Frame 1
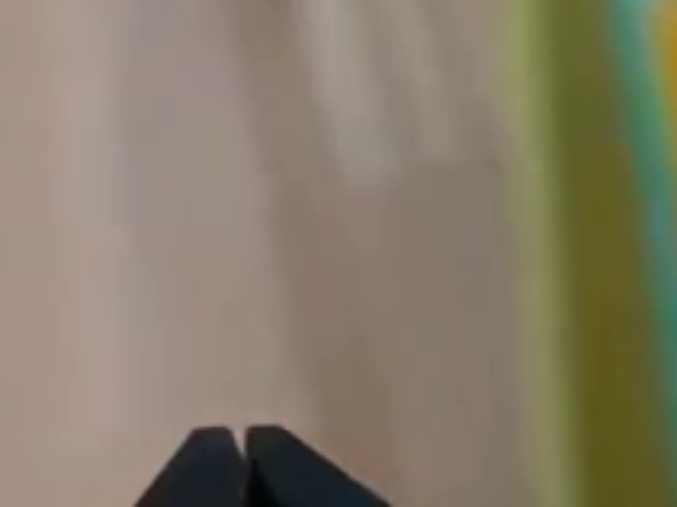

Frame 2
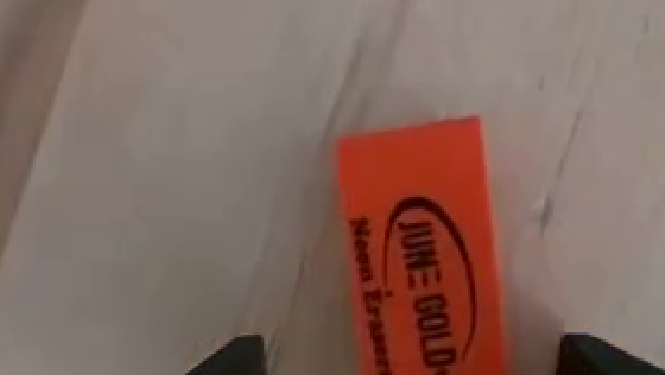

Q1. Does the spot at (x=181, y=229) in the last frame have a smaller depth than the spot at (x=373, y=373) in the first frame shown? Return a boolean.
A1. true

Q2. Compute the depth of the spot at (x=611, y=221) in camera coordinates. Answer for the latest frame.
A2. 10.5 cm

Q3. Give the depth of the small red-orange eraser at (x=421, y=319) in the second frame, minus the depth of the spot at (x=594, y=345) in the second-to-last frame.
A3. -5.8 cm

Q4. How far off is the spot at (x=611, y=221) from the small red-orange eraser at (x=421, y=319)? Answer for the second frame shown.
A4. 3.1 cm

